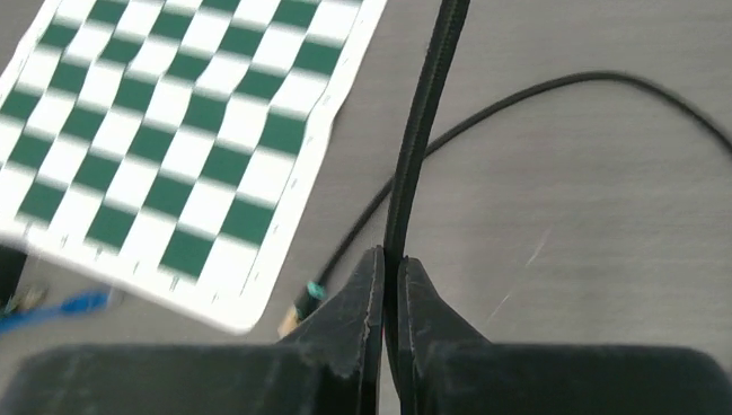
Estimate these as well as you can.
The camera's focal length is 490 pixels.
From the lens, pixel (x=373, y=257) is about 5.4 in away.
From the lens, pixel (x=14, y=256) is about 15.9 in away.
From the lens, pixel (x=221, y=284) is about 14.5 in away.
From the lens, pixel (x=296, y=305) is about 13.5 in away.
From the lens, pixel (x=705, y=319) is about 11.3 in away.
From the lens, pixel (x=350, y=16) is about 16.2 in away.
